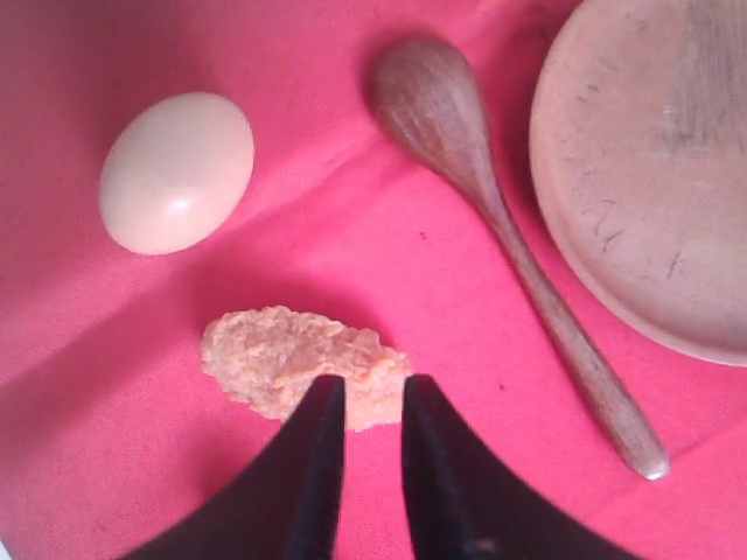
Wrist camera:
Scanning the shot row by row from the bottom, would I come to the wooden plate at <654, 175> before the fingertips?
no
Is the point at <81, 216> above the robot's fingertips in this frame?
yes
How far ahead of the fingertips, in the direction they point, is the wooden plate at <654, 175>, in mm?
101 mm
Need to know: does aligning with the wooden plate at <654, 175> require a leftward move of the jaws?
no
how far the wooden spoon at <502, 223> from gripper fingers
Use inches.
4.2 in
